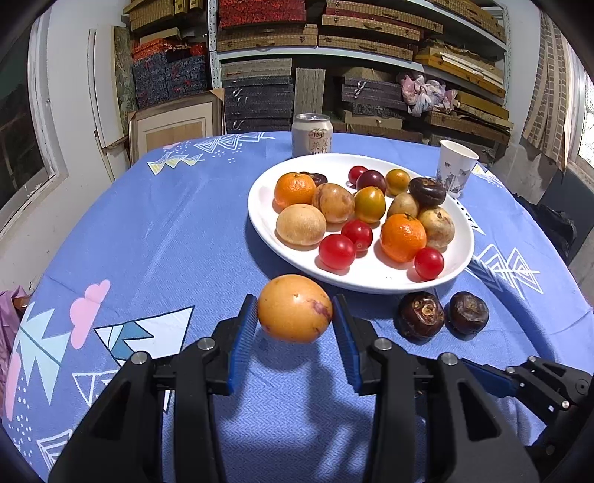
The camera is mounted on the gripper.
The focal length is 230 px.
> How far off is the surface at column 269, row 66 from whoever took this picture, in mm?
955 mm
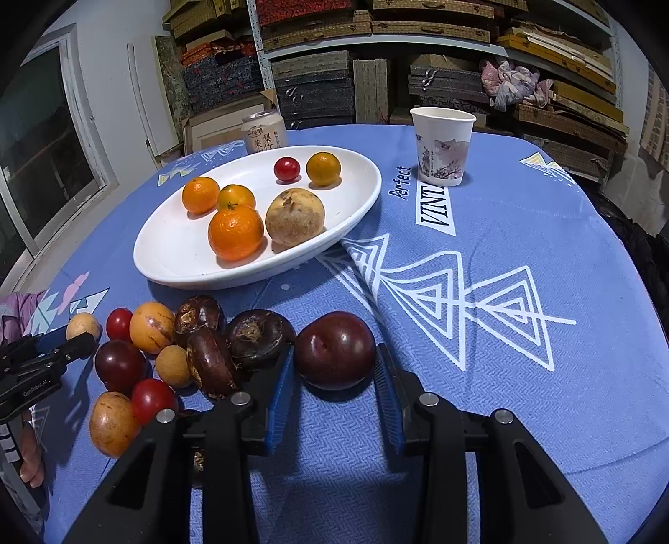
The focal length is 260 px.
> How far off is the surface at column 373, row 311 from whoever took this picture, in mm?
160 mm
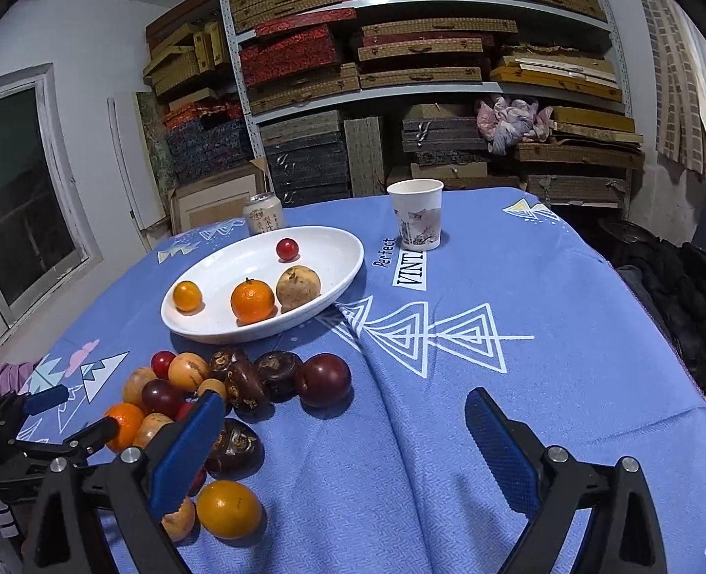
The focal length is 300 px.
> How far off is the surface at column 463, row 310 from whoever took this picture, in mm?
269 mm
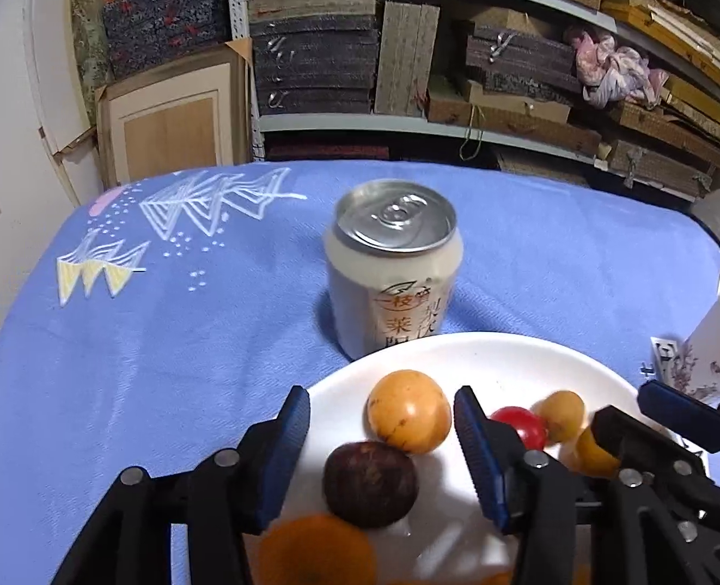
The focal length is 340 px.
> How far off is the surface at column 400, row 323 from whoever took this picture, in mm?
153 mm
